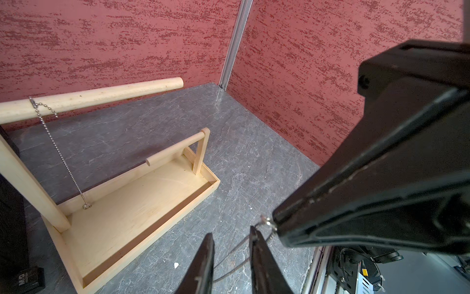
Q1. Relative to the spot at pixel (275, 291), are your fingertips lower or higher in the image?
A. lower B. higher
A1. B

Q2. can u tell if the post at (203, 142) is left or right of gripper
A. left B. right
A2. A

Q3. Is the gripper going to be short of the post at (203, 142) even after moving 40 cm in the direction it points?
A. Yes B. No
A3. B

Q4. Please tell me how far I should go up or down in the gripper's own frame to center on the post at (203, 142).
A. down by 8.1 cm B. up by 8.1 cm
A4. A

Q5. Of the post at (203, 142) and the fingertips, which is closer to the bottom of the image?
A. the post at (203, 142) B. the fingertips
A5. B

